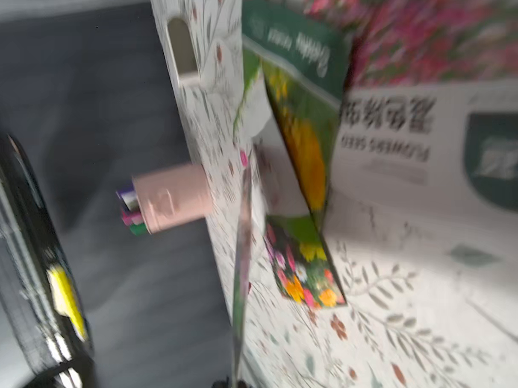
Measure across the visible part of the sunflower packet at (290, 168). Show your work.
Actual span ≈ 18.3 cm
Endpoints: (288, 298), (293, 11)
Span in the image = sqrt((293 - 288)^2 + (298 - 11)^2) = 287 px
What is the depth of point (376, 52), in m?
0.101
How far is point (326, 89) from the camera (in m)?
0.129
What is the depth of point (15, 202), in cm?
54.8
